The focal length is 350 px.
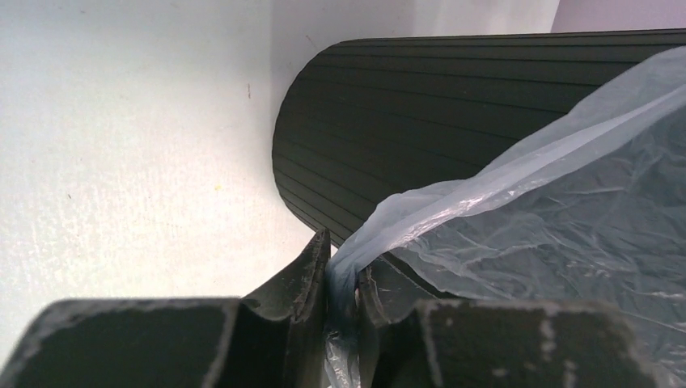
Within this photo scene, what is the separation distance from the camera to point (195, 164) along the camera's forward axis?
0.240 m

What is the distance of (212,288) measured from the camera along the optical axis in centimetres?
28.7

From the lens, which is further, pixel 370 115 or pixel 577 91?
pixel 370 115

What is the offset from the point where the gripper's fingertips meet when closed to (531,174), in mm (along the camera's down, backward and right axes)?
(-25, 31, 65)

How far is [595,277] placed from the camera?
16.4 cm

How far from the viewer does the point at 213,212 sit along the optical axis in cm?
26.3

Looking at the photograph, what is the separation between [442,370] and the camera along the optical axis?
3.0 cm

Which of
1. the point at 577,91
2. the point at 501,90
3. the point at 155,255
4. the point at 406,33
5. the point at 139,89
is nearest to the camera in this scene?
the point at 577,91

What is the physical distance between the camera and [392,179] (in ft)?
0.637

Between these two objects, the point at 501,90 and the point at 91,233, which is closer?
the point at 501,90

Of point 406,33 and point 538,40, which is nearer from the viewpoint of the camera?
point 538,40

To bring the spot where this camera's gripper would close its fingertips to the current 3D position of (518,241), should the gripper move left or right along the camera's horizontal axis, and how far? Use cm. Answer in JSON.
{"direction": "right", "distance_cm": 8.8}

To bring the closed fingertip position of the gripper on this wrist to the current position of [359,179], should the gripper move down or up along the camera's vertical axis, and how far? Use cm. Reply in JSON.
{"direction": "up", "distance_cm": 2.8}

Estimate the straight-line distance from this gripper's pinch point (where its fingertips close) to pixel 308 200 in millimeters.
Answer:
121

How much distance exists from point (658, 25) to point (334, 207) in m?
0.718

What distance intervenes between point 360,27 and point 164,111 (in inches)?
7.19

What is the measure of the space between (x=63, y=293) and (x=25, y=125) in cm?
10.2

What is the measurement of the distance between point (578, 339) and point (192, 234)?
0.865ft

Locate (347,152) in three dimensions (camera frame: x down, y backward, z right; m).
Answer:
(-0.027, -0.220, 0.002)

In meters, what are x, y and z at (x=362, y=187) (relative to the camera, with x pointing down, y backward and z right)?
(-0.005, -0.212, 0.011)

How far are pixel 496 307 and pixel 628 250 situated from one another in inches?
6.76

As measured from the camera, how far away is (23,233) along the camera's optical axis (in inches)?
7.25

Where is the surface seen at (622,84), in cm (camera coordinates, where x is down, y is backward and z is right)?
(-4.1, -12.7, 10.2)

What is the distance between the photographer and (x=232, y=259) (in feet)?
0.959

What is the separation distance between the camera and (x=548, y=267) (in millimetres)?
170

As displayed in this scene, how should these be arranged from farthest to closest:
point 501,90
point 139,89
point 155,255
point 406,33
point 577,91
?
point 406,33 → point 155,255 → point 139,89 → point 501,90 → point 577,91

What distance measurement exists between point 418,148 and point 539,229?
7.2cm
